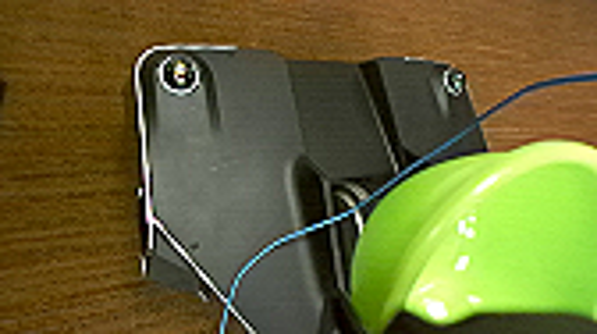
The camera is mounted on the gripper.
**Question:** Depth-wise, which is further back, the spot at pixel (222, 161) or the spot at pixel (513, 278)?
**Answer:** the spot at pixel (222, 161)

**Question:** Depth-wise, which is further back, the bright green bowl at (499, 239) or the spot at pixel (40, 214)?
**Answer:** the spot at pixel (40, 214)

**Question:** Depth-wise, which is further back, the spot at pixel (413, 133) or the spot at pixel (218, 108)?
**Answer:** the spot at pixel (413, 133)

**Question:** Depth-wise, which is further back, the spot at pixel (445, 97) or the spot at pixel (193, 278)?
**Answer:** the spot at pixel (445, 97)

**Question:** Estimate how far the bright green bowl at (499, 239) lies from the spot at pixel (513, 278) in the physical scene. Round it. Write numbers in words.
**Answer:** two centimetres

